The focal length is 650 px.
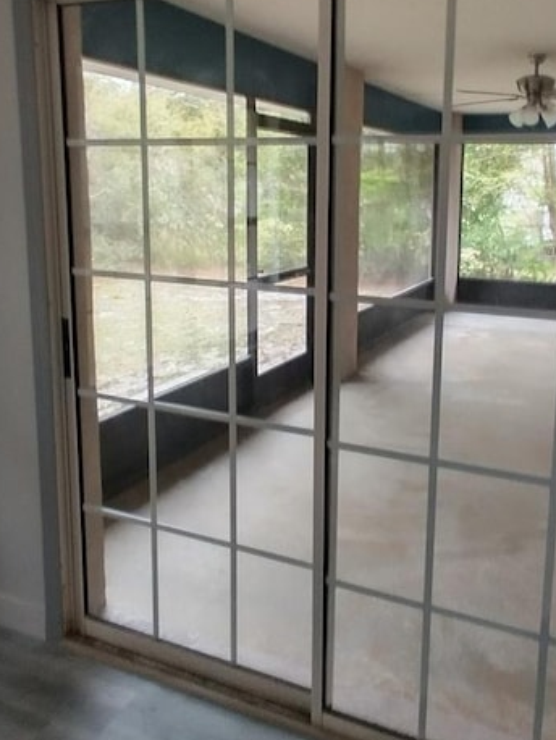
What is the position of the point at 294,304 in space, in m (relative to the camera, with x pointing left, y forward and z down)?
(-0.05, 1.77, -0.19)

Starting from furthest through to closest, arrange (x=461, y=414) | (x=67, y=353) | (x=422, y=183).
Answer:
(x=67, y=353) → (x=461, y=414) → (x=422, y=183)

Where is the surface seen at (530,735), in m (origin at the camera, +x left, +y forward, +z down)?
(-0.69, 1.79, 0.98)

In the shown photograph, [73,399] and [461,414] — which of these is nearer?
[461,414]

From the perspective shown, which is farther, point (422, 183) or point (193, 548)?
point (193, 548)

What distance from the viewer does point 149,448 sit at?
7.04 ft

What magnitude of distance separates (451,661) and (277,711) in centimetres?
55

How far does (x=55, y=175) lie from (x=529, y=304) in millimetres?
1401

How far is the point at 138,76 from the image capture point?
178cm

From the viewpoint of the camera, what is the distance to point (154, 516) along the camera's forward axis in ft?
7.11

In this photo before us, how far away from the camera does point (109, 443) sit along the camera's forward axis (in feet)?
7.57

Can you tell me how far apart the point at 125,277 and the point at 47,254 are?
9.4 inches

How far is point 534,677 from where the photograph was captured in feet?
6.54

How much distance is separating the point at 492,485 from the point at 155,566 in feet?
4.09

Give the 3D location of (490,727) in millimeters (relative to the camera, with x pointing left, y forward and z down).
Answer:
(-597, 1846, 980)

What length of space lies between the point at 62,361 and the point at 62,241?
1.20ft

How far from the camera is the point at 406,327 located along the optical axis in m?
1.60

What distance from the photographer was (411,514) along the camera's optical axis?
248 centimetres

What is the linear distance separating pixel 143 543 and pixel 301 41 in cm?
166

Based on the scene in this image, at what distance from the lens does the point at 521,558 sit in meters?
2.49

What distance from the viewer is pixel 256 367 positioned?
1.91m

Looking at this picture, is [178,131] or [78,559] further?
[78,559]

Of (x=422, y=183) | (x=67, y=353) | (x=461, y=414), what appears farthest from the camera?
(x=67, y=353)
